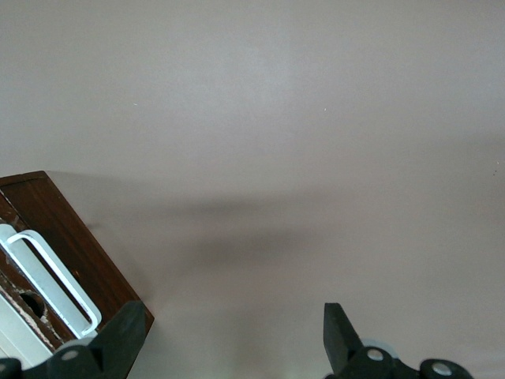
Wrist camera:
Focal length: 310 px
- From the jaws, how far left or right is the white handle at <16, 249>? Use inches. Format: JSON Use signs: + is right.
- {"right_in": -11.9}
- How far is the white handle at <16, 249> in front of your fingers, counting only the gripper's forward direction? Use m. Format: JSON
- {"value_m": 0.235}
